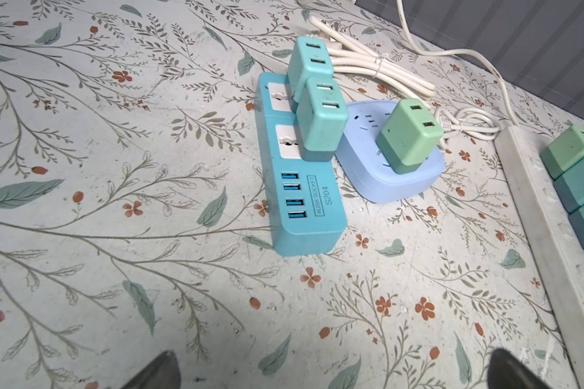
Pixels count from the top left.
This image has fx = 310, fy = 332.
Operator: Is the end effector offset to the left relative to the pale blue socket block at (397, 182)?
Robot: Yes
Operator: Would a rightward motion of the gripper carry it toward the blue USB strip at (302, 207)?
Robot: No
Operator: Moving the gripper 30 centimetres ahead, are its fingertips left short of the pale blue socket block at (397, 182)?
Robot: No
